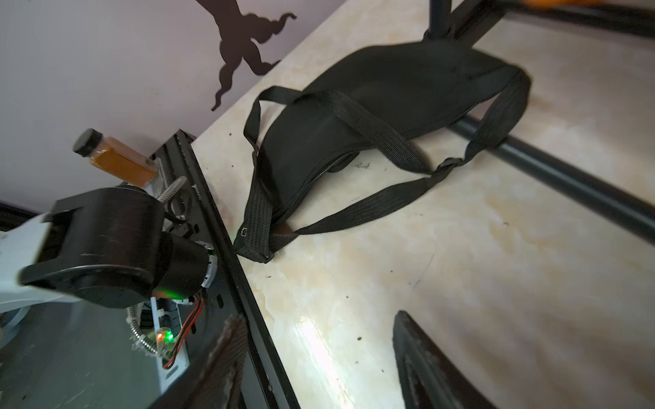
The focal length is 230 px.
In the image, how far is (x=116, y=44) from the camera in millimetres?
364

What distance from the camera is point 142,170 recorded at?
0.411m

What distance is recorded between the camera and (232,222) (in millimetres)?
315

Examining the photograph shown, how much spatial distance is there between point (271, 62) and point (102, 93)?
30.9cm

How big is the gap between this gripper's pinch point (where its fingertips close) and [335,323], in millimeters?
133

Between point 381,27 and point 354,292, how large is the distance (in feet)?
1.249

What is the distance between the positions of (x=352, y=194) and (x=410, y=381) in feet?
0.640

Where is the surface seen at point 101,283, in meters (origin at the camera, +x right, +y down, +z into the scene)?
(-0.161, 0.060, 0.170)

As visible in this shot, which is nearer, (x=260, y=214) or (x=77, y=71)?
(x=260, y=214)

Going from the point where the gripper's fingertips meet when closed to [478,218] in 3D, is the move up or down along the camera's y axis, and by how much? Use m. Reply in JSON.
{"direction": "up", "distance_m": 0.032}

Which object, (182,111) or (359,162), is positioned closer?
(359,162)

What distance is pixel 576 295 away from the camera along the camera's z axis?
0.160 meters

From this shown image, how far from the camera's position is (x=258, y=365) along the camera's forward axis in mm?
222

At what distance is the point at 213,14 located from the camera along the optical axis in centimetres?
40.4

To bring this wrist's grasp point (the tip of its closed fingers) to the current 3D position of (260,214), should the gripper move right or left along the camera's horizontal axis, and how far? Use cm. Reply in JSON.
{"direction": "left", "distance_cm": 6.5}

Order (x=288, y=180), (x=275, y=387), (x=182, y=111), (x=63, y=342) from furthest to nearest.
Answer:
(x=182, y=111) > (x=63, y=342) > (x=288, y=180) > (x=275, y=387)

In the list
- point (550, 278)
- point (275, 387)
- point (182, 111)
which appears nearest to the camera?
point (550, 278)

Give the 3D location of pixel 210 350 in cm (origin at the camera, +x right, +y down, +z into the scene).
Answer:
(-3.4, 4.4, 7.1)

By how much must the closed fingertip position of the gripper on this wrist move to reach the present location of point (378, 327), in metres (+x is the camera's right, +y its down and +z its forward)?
(0.050, 0.055, 0.103)

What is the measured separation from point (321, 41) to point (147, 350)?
0.509 meters

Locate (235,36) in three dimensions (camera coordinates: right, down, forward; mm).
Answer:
(-161, -287, 442)

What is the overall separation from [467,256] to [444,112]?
0.410 feet

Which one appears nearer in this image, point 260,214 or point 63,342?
point 260,214

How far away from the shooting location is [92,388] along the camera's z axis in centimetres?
28.2

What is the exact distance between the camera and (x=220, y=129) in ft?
1.395

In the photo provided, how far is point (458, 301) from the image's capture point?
0.184 metres

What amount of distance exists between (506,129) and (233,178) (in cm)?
33.2
